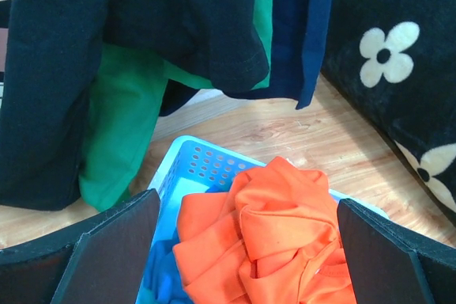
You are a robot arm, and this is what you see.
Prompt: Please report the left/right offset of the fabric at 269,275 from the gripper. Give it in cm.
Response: 2 cm to the right.

